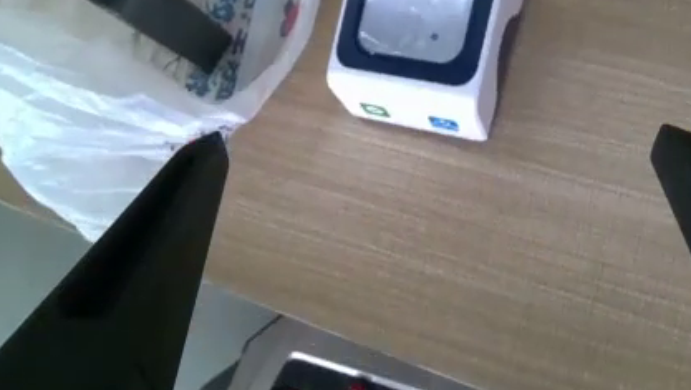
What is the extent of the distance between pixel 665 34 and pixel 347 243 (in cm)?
23.9

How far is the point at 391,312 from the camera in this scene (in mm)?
337

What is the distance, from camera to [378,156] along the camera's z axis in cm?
35.8

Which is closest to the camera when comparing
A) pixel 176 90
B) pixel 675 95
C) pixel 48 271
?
pixel 675 95

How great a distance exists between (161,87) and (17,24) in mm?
111

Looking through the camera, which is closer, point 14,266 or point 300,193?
point 300,193

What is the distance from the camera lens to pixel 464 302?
0.32m

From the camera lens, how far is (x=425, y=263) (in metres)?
0.34

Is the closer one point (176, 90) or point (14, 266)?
point (176, 90)

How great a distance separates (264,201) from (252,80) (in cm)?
9.2

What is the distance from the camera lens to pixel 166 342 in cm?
9.6

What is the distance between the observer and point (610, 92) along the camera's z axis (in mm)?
318

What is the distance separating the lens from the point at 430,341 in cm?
32.7

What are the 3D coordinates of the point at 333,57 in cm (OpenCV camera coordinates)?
(-0.6, -8.1, 31.8)

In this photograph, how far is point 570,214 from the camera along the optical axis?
1.025ft

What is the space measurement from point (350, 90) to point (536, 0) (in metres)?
0.14

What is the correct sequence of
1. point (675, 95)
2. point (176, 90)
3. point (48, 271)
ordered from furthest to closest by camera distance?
1. point (48, 271)
2. point (176, 90)
3. point (675, 95)

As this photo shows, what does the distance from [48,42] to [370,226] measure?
0.25m

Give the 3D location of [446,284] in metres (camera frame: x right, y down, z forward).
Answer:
(0.062, 0.055, 0.329)

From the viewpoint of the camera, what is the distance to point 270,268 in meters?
0.37

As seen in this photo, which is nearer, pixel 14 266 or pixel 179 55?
pixel 179 55

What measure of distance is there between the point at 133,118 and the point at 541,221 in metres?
0.26

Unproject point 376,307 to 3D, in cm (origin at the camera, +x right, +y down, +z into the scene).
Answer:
(2.0, 7.0, 34.1)
